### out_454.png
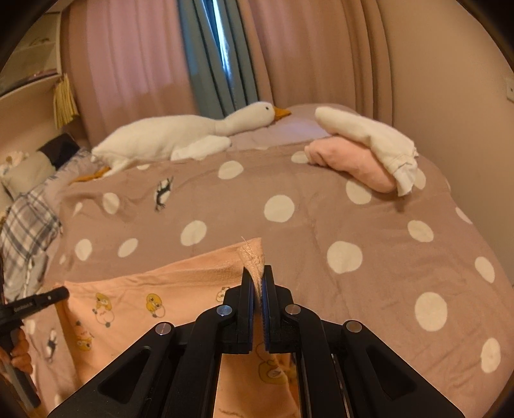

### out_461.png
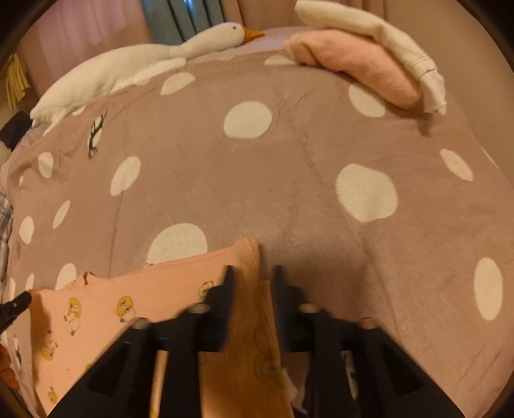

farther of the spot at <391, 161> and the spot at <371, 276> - The spot at <391, 161>
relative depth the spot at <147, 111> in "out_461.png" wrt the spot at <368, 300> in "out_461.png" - 14.8 centimeters
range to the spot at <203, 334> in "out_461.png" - 7.3 centimeters
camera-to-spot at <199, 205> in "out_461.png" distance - 19.5 centimeters
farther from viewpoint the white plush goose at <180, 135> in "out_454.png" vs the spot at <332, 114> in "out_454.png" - The white plush goose at <180, 135> in "out_454.png"
